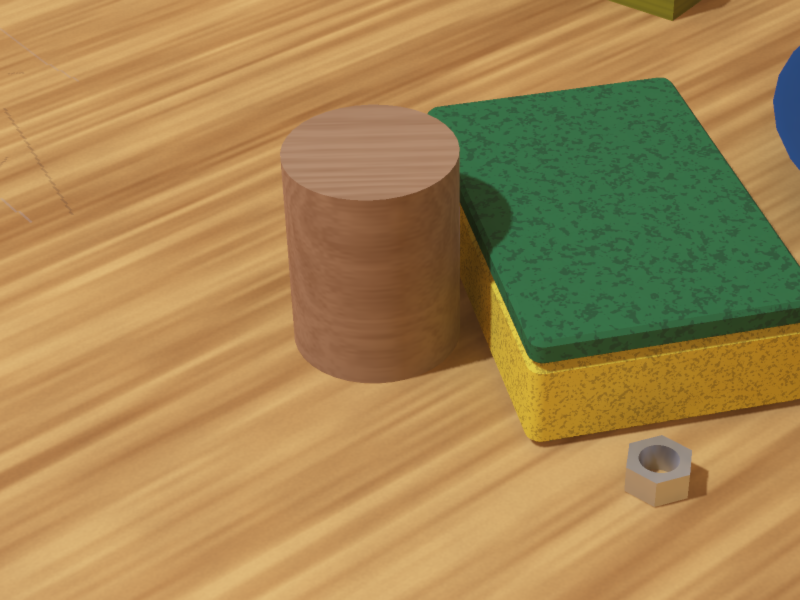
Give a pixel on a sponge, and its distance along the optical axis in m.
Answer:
[619, 261], 0.362 m

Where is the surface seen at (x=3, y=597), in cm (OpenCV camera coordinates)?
(-7.7, 5.8, 32.7)

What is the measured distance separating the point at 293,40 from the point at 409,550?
0.702 feet

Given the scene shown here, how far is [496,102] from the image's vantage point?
1.366 feet

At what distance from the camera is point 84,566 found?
13.12 inches

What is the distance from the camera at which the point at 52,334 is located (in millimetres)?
393

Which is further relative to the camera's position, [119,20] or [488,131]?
[119,20]

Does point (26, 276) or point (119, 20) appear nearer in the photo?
point (26, 276)

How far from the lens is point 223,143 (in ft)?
1.503

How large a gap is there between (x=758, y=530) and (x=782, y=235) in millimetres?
104

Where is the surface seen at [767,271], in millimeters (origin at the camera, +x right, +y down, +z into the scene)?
(78, -6, 358)

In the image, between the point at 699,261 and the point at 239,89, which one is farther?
the point at 239,89

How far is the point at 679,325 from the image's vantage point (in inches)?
13.60

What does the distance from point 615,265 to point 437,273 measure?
0.125ft

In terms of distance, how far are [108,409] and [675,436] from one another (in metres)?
0.123

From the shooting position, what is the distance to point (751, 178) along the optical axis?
0.438 meters

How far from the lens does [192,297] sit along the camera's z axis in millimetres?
403

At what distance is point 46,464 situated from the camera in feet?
1.172
